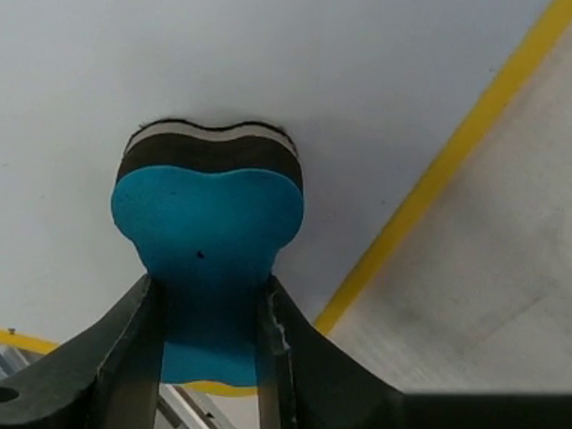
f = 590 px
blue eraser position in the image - (207, 219)
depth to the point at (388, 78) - 13.2 cm
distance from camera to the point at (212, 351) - 14.4 cm
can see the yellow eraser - No
